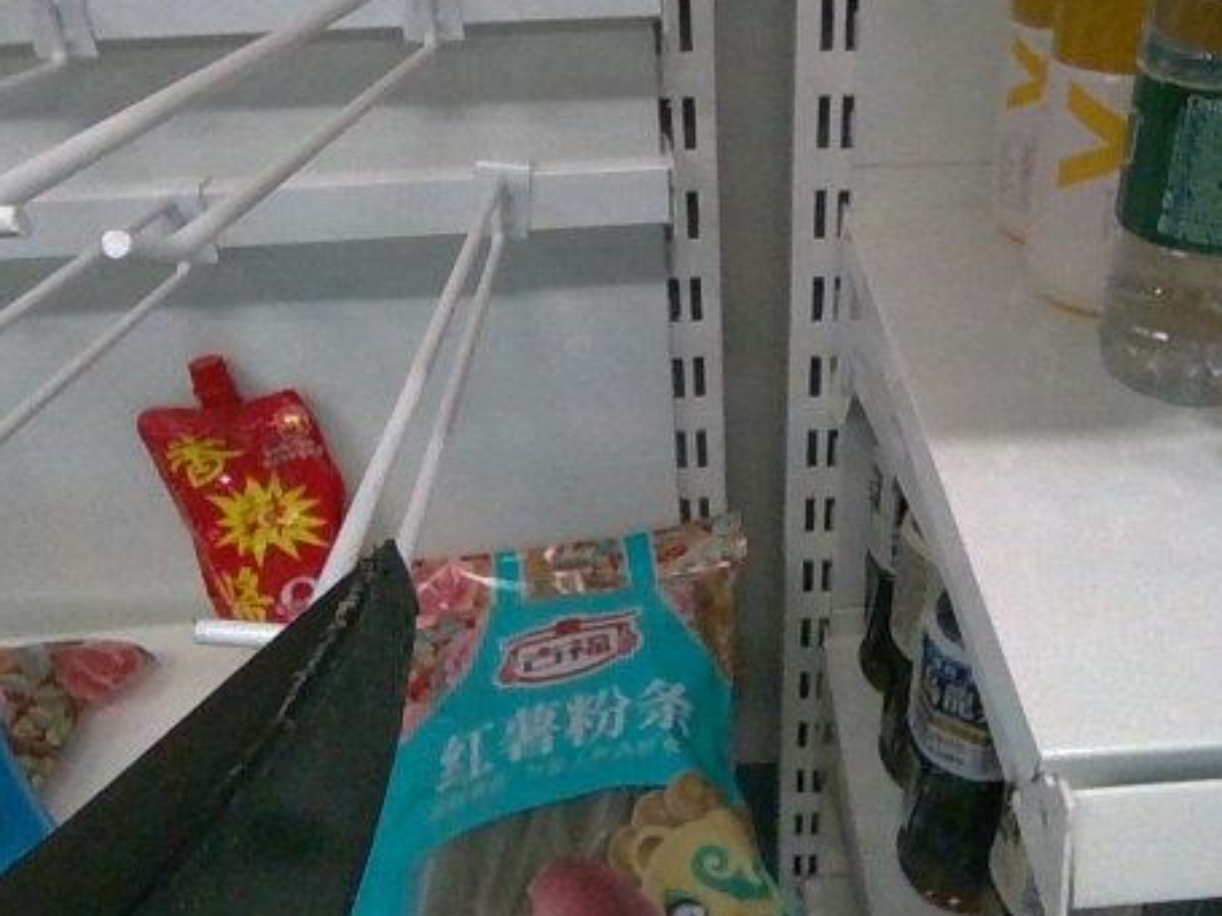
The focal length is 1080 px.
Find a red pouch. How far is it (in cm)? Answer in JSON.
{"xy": [245, 492], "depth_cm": 58.0}
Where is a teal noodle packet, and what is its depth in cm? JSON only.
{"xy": [581, 761], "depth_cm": 49.2}
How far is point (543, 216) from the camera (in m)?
0.508
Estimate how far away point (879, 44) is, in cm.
51.6
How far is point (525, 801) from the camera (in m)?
0.481
